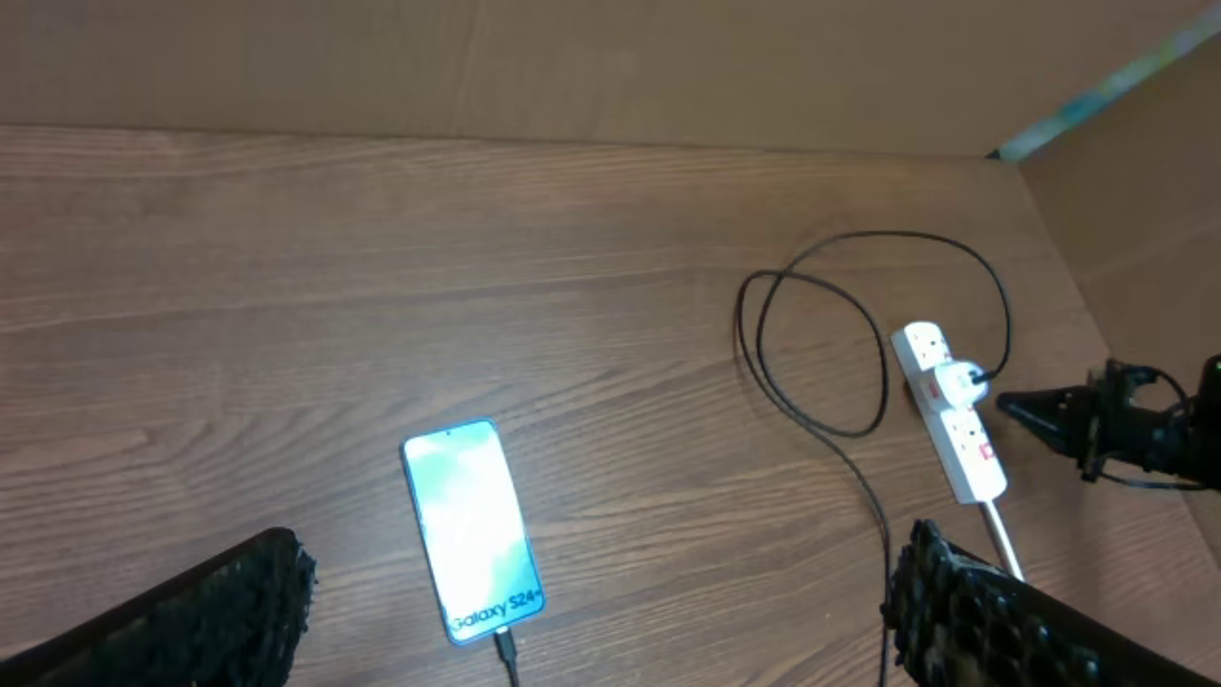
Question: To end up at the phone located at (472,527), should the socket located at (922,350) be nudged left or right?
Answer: left

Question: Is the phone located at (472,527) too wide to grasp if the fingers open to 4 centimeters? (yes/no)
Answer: yes

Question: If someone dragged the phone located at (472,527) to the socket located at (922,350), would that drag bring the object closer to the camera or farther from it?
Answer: farther

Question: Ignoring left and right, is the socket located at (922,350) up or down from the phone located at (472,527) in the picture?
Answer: up

